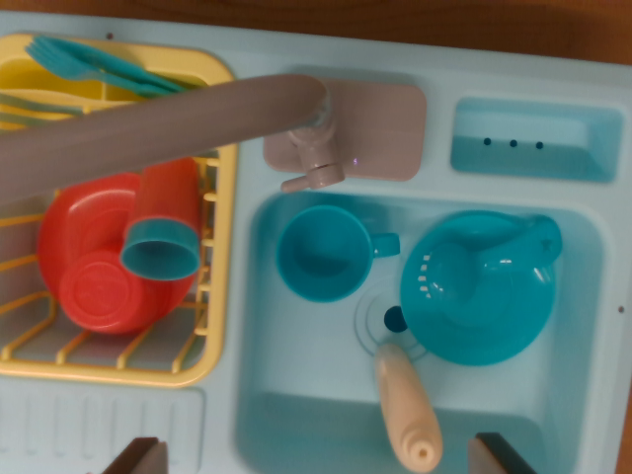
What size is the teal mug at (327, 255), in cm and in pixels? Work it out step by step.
Real span ≈ 5.7 cm
Edges: (281, 234), (367, 274)
Apparent span = √((367 - 281)² + (274 - 234)²) = 95 px
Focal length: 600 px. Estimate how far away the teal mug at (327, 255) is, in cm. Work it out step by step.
Distance = focal length × real span / apparent span = 600 × 5.7 / 95 = 36.0 cm
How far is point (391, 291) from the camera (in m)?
0.405
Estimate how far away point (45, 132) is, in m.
0.162
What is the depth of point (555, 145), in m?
0.376
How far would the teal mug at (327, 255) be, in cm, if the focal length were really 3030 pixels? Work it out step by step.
Distance = focal length × real span / apparent span = 3030 × 5.7 / 95 = 181.8 cm
